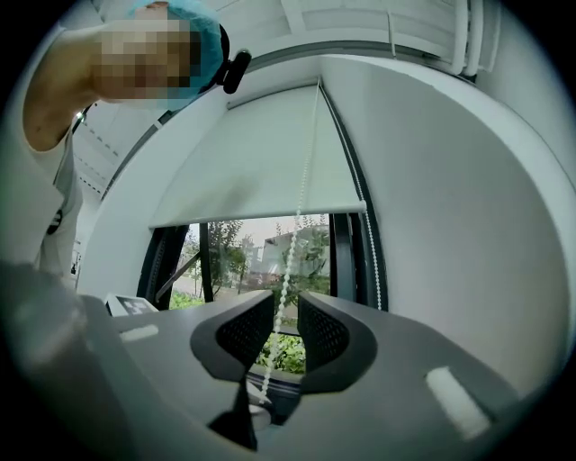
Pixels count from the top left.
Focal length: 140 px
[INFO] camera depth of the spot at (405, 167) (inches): 4.9
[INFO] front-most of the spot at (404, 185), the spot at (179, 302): spot at (404, 185)
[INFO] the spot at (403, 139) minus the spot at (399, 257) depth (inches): -1.7
